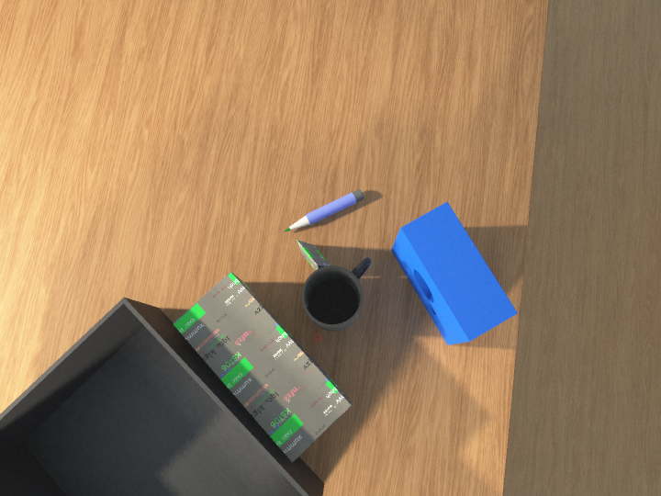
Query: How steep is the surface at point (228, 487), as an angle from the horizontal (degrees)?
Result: 0
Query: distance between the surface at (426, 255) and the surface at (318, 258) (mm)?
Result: 161
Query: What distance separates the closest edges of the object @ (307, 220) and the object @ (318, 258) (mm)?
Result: 29
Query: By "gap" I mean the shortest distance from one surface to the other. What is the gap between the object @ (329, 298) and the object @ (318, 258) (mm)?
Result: 6
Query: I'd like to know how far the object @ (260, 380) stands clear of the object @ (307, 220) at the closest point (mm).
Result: 94
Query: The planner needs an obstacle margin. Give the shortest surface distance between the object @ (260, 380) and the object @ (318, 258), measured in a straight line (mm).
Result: 87
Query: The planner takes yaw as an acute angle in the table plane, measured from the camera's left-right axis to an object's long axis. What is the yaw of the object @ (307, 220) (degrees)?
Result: 26
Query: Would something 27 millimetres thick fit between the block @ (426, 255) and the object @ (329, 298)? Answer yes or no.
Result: Yes
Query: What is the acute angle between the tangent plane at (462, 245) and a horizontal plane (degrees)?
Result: 0
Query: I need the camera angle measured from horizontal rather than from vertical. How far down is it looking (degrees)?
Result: 78
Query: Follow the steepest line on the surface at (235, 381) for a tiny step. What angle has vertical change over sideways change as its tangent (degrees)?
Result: 0
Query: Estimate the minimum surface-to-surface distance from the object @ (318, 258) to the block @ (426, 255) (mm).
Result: 90
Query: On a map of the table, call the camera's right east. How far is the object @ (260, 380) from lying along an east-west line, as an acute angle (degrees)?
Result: 47
